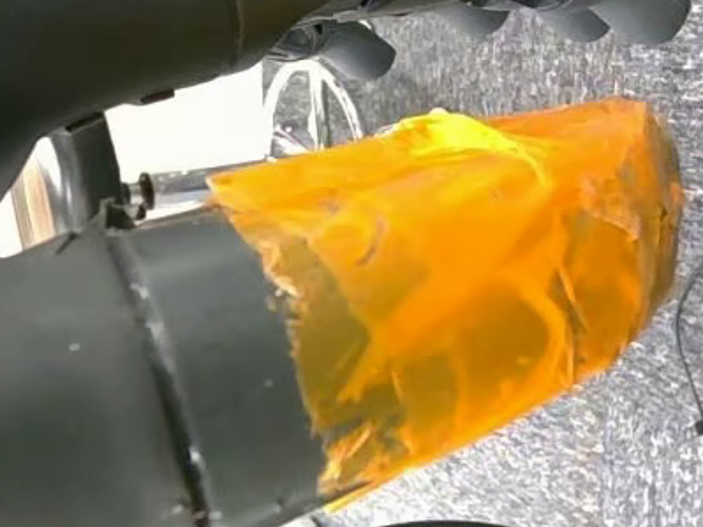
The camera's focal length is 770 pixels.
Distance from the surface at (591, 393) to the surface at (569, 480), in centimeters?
11.2 cm.

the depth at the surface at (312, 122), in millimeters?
1020 mm.

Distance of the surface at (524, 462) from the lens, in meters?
0.835 m.

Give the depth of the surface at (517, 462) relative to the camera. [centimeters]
84.3 cm.

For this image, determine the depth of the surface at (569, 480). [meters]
0.779 m.

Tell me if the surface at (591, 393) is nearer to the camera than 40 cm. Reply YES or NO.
NO.

